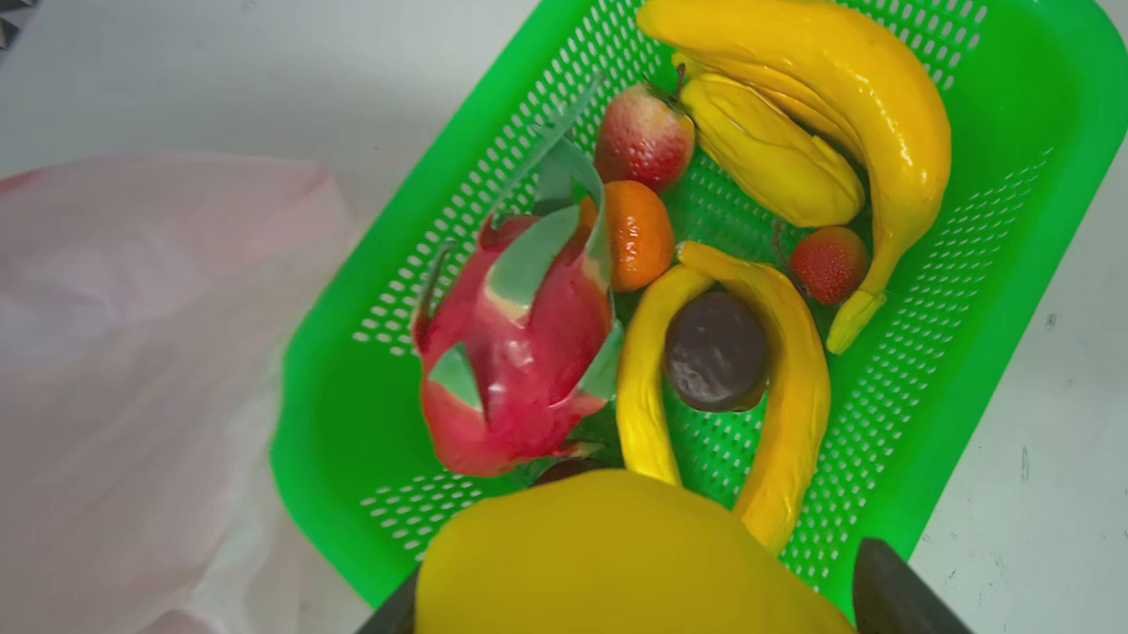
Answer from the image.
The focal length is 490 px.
Which side of the dark brown round fruit at 716,351, left or right in the camera view, faces away from the dragon fruit at 522,358?
(A) right
(B) left
A
If this photo were mirrored by mistake, on which side of the dark brown round fruit at 716,351 would the dragon fruit at 522,358 appear, left or right?
(A) left
(B) right
B
